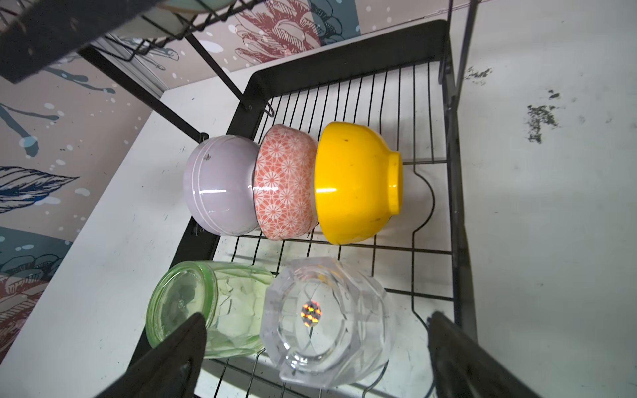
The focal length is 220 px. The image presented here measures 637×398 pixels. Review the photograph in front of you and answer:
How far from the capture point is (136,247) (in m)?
0.407

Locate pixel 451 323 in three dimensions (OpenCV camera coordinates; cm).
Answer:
(5.0, 4.5, 8.3)

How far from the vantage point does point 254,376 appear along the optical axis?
0.228m

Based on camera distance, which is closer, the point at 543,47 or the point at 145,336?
the point at 145,336

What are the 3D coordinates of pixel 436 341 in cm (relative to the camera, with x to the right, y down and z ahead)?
(4.6, 5.3, 8.6)

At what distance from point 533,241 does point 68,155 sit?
87.7 centimetres

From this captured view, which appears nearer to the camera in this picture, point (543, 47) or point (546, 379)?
point (546, 379)

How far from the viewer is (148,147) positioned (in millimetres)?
557

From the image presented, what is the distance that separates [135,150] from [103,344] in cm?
43.1

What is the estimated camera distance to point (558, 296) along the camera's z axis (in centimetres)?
17.6

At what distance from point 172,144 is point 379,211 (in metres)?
0.525

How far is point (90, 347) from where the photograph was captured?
347 millimetres

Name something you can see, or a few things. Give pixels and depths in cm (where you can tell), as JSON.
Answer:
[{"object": "green tumbler", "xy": [192, 302], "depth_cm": 17.1}, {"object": "clear tumbler", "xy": [327, 320]}, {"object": "lilac bowl", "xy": [221, 186], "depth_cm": 22.1}, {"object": "yellow bowl", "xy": [355, 179], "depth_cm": 16.9}, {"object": "pink-patterned bowl", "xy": [284, 182], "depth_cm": 19.0}]

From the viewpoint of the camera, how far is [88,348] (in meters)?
0.350

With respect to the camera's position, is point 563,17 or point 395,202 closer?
point 395,202

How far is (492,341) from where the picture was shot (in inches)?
7.07

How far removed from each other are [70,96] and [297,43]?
565mm

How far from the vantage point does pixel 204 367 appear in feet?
0.836
